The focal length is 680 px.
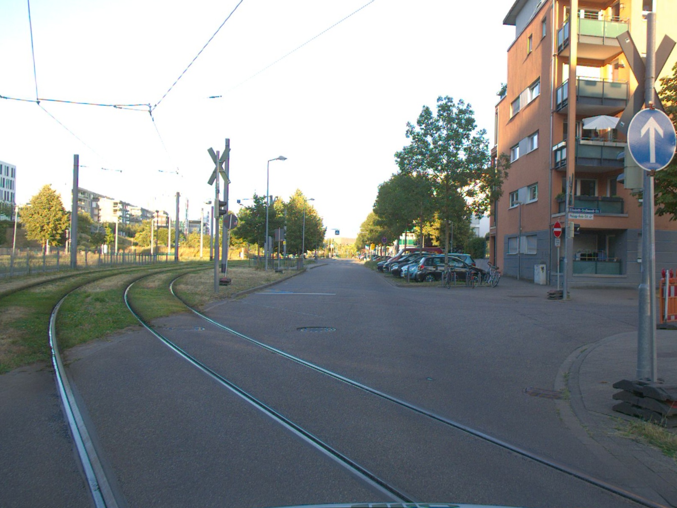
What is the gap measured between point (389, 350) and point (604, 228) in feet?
80.5

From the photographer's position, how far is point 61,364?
9224 mm

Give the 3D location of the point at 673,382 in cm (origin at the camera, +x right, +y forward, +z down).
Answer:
(422, 843, 154)

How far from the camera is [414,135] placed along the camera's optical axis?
34138 mm

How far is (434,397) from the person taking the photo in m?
7.38

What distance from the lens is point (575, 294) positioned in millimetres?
27773

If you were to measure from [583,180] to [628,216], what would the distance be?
4820 mm

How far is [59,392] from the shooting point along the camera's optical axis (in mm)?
7532

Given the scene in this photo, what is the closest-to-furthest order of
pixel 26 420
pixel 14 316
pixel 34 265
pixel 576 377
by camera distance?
pixel 26 420 → pixel 576 377 → pixel 14 316 → pixel 34 265

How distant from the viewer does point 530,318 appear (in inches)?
669

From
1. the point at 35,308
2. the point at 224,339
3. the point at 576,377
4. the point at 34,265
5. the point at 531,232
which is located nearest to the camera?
the point at 576,377

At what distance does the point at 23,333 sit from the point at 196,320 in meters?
3.65

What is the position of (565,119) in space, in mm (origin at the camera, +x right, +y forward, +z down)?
(11760, 34869, -6655)

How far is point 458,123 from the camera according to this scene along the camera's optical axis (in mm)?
33411

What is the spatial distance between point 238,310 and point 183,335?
198 inches

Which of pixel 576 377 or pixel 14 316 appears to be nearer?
pixel 576 377

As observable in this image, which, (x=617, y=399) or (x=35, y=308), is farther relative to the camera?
(x=35, y=308)

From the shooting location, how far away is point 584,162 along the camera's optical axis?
106 ft

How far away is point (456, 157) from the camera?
107ft

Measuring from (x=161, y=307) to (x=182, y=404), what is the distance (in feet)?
33.5

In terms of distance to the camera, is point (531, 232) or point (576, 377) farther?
point (531, 232)

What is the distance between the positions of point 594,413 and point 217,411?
148 inches

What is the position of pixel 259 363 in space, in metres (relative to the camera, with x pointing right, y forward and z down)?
(-1.07, 9.36, 1.42)
